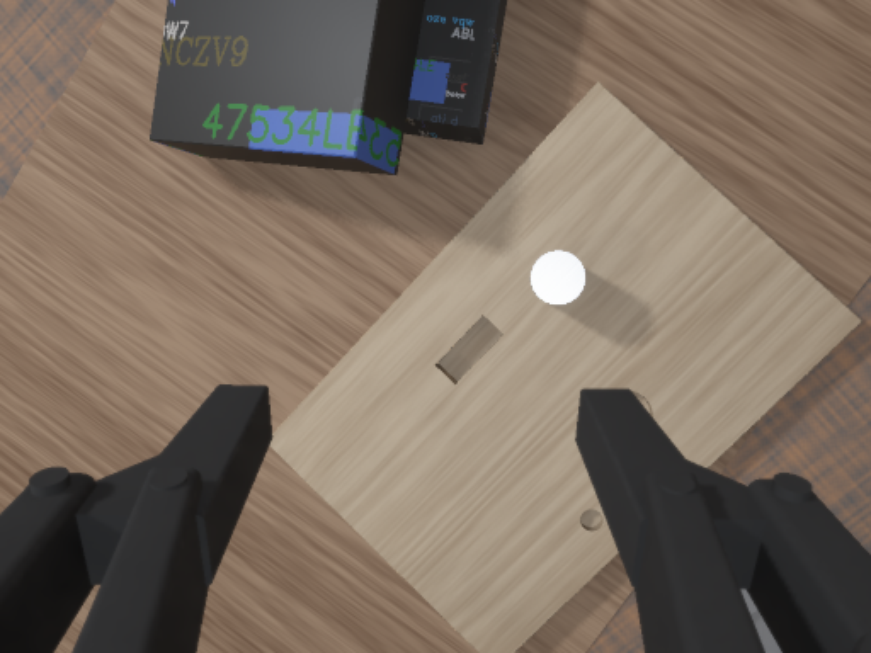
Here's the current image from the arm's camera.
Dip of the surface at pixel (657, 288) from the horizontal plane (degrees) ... 0
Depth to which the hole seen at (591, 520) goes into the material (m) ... 0.004
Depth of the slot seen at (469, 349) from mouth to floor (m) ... 0.009
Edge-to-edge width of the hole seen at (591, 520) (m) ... 0.008
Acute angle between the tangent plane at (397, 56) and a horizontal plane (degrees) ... 71
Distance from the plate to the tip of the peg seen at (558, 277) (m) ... 0.023
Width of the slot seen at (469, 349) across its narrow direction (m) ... 0.010
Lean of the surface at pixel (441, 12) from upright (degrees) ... 90
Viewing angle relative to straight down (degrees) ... 8
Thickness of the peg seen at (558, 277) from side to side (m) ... 0.017
